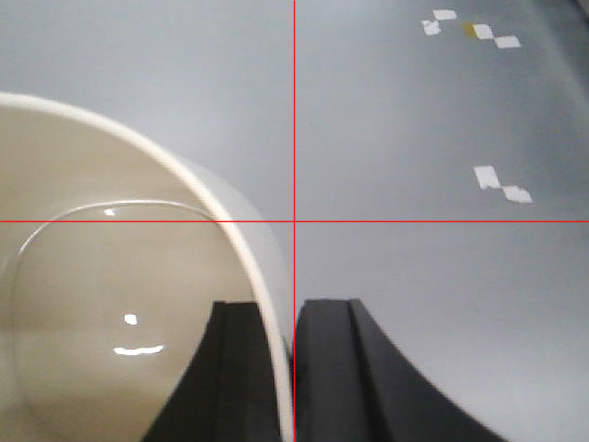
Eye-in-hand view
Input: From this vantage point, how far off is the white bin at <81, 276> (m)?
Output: 0.18 m
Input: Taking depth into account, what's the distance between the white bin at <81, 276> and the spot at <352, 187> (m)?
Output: 1.17 m
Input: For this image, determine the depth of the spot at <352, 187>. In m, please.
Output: 1.33 m
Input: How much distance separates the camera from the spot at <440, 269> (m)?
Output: 1.27 m
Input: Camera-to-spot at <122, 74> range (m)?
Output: 1.16 m
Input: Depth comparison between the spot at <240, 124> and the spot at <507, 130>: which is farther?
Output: the spot at <507, 130>
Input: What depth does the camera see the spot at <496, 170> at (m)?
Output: 1.40 m
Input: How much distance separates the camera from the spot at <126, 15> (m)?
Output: 1.15 m
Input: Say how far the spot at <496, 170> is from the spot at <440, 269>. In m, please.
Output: 0.33 m
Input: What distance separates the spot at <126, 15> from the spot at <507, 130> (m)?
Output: 1.02 m
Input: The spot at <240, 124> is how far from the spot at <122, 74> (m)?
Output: 0.28 m
